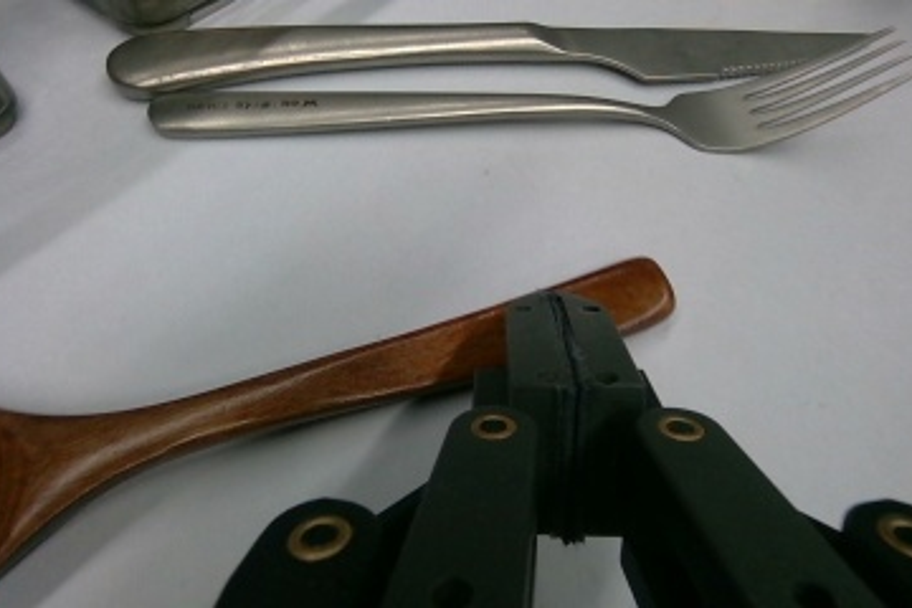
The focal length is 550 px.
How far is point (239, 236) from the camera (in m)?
0.119
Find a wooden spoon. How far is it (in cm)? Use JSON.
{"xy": [46, 462], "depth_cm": 8.3}
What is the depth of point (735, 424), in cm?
11.5
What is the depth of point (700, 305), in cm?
12.8
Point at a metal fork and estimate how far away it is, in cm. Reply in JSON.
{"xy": [730, 120], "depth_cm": 15.9}
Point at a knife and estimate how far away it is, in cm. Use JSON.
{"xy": [165, 62], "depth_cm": 13.3}
